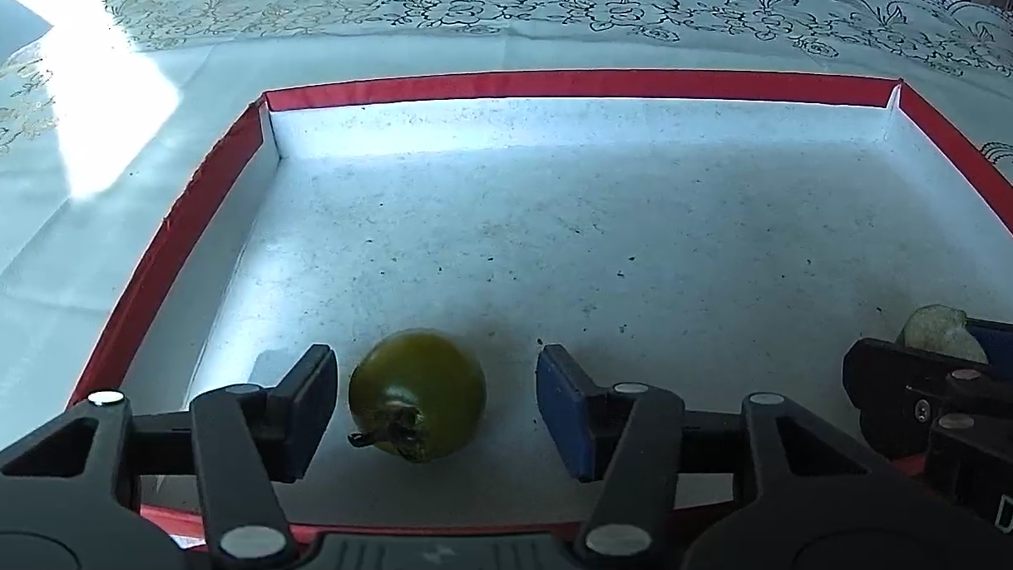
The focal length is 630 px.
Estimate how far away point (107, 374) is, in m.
0.149
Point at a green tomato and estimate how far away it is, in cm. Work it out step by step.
Position in the image: (418, 389)
Opposite edges: (351, 377), (481, 412)
Apparent size = √((481 - 351)² + (412 - 377)²) = 135 px
Real size ≈ 3.3 cm
Depth = focal length · real size / apparent size = 630 · 3.3 / 135 = 15.4 cm
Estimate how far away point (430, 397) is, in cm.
14.0
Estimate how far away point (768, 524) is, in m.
0.057
